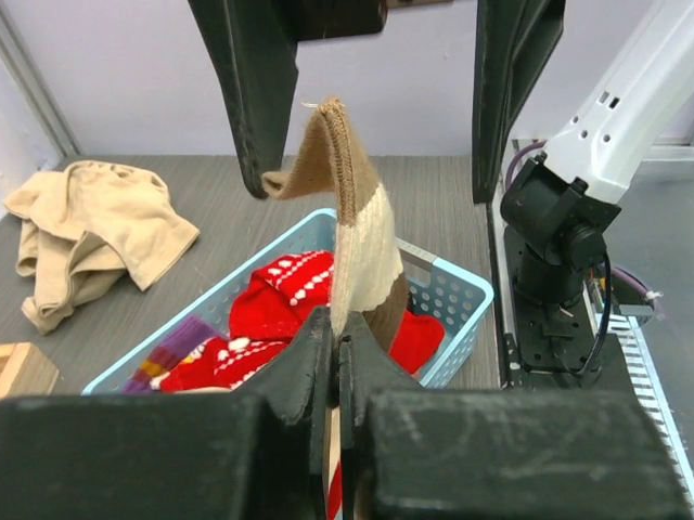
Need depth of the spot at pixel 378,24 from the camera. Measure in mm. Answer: 186 millimetres.
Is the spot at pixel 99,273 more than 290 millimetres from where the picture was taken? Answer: Yes.
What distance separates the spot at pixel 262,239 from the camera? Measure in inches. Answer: 23.8 inches.
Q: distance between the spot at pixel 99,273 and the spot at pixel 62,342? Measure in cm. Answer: 8.5 centimetres.
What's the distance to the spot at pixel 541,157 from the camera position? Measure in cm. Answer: 40.6 centimetres.
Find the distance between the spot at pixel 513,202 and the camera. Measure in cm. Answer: 42.1 centimetres.
